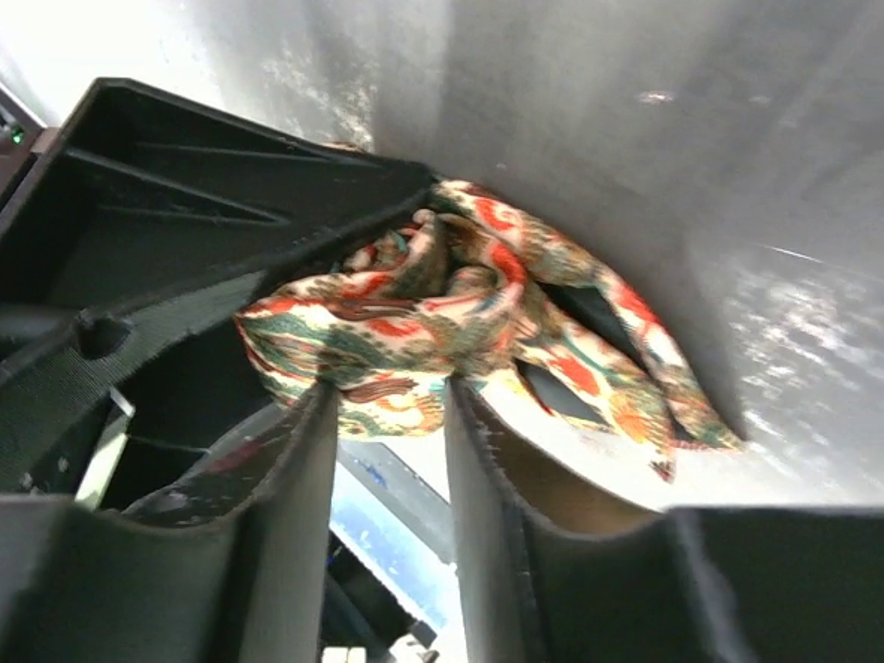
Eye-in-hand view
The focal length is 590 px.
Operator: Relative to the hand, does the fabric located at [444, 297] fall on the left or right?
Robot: Right, that's it.
